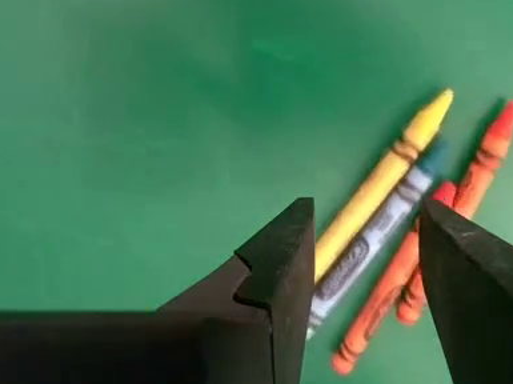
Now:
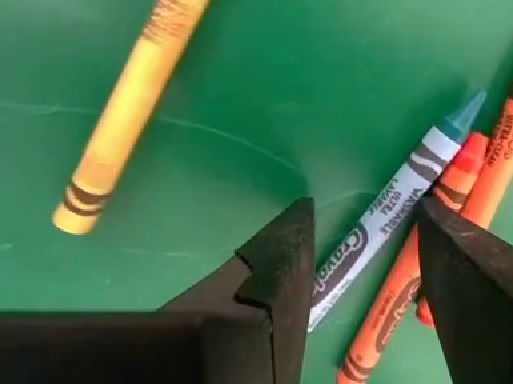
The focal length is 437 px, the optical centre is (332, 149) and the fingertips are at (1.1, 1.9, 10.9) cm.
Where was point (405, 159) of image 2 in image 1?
[394, 188]
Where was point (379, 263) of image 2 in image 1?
[373, 270]
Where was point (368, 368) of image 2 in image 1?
[357, 353]
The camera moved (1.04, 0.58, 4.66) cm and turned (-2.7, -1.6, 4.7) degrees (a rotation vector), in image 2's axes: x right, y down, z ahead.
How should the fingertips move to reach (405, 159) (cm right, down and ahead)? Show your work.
Same point in image 1: (394, 188)
Lens distortion: too large to triangulate
Depth ≈ 11.3 cm
Right of the camera = (x − centre x) × depth ÷ focal length = (405 − 332) × 11.3 ÷ 437 = 1.9 cm
Down from the camera = (y − centre y) × depth ÷ focal length = (159 − 149) × 11.3 ÷ 437 = 0.3 cm
Offset = (right, down, depth) − fingertips = (1.9, 0.3, 11.3) − (1.1, 1.9, 10.9) = (0.8, -1.6, 0.4) cm
Between the fingers? maybe
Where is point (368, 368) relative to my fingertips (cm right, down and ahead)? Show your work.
Same point in image 1: (357, 353)
Lens distortion: small
With the camera's turn undone = (357, 353) rotated by (2.7, 1.6, -4.7) degrees = (384, 326)
Disparity in y = 326 − 368 = -42 px
Pixels from centre = 326 − 149 = 177 px
Depth = (focal length × move down − pixels from centre × move ahead) ÷ disparity = (437 × 0.58 − 177 × 4.66) ÷ (-42) = (253.46 − 824.82) ÷ (-42) = -571.36 ÷ (-42) = 13.6 cm
Right of the camera = (x − centre x) × depth ÷ focal length = (368 − 332) × 13.6 ÷ 437 = 1.1 cm
Down from the camera = (y − centre y) × depth ÷ focal length = (368 − 149) × 13.6 ÷ 437 = 6.8 cm
Offset = (right, down, depth) − fingertips = (1.1, 6.8, 13.6) − (1.1, 1.9, 10.9) = (0.0, 4.9, 2.7) cm
Between the fingers? no
